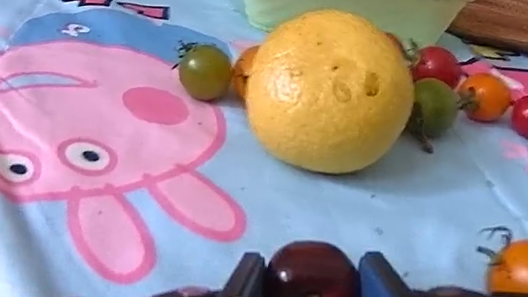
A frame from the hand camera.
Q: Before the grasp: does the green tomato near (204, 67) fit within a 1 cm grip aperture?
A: no
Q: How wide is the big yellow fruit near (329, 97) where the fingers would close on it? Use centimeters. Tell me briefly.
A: Looks like 6.5 cm.
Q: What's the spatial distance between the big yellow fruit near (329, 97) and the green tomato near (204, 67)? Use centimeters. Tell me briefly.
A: Around 7.9 cm, point to point.
